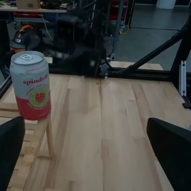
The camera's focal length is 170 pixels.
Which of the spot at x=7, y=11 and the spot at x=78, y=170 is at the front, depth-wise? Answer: The spot at x=78, y=170.
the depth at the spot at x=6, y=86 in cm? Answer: 68.3 cm.
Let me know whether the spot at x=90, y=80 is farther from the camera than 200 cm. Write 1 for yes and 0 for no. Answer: 0
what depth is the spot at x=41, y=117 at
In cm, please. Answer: 32.0 cm.
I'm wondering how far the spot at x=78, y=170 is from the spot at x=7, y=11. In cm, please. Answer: 298.3 cm.
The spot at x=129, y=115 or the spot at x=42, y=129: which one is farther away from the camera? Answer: The spot at x=129, y=115.
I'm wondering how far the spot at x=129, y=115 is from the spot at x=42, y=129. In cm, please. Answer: 38.2 cm.
